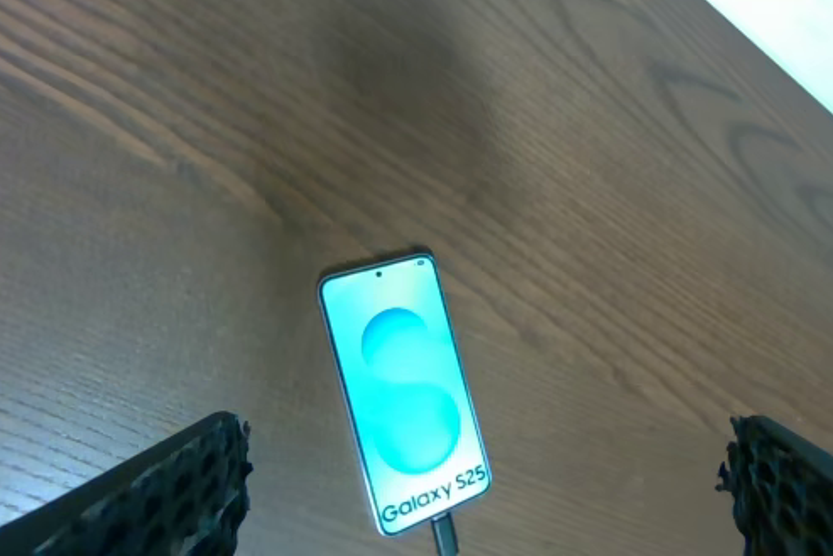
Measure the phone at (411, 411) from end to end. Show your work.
Real size ≈ 14.5 cm
Endpoints: (374, 264), (437, 514)
Apparent size = √((437 − 374)² + (514 − 264)²) = 258 px
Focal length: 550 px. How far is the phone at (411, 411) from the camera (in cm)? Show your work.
Distance = focal length × real size ÷ apparent size = 550 × 14.5 ÷ 258 = 30.9 cm
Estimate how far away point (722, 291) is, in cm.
44.7
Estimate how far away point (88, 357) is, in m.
0.25
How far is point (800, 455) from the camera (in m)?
0.09
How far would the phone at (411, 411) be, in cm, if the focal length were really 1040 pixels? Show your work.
Distance = focal length × real size ÷ apparent size = 1040 × 14.5 ÷ 258 = 58.4 cm
